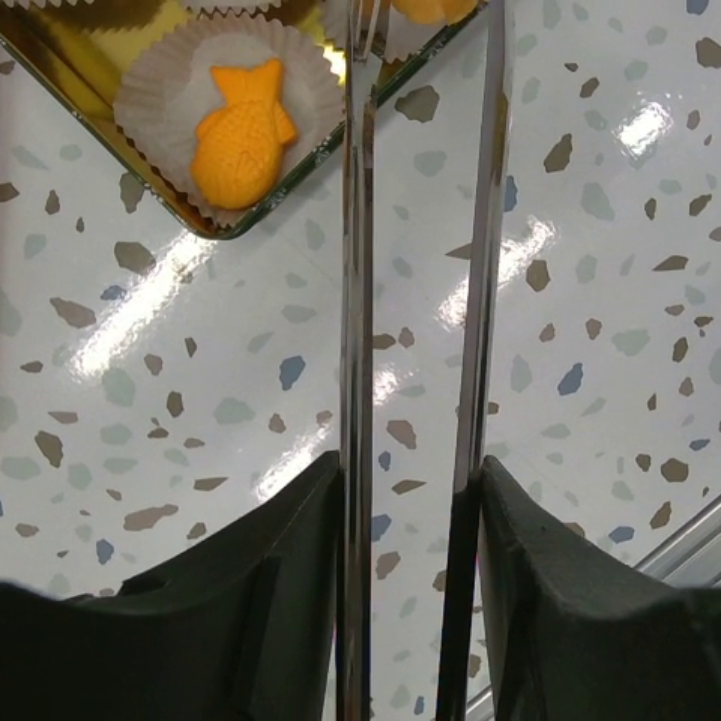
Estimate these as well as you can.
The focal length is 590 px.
| end effector tip to the paper cup at (167, 93) distance | 19.3 cm |
| fingertip plane to the gold tin at (80, 45) | 17.8 cm |
| the gold tin at (80, 45) L/R | left |
